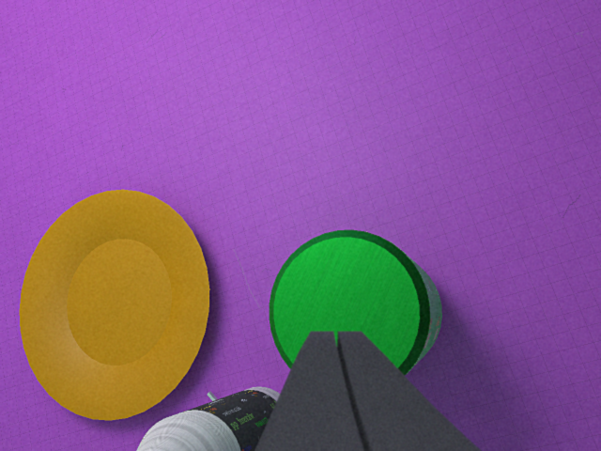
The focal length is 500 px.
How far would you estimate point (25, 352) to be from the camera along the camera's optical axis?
0.39 m

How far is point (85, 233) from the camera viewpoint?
397 millimetres

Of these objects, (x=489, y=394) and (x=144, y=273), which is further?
(x=144, y=273)

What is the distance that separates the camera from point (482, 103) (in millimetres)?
325

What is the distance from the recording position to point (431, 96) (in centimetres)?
33.6

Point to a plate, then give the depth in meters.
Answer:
(114,304), 0.385 meters

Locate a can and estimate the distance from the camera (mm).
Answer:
(355, 297), 220 mm

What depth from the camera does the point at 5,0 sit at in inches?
19.05

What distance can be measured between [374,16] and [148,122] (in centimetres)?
19.4

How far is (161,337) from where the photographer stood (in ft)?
1.21

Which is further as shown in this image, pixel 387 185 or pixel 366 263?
pixel 387 185

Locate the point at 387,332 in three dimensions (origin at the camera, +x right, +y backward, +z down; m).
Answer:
(0.037, -0.214, 0.045)

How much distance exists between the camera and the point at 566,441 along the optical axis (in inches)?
11.05

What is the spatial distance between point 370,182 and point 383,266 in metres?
0.13

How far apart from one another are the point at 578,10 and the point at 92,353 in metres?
0.41

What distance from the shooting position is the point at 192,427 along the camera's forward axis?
24.0 cm

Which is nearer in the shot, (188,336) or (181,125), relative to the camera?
(188,336)

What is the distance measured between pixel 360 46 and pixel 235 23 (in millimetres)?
106

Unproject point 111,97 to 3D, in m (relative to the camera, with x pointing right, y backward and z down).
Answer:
(-0.160, -0.423, -0.108)
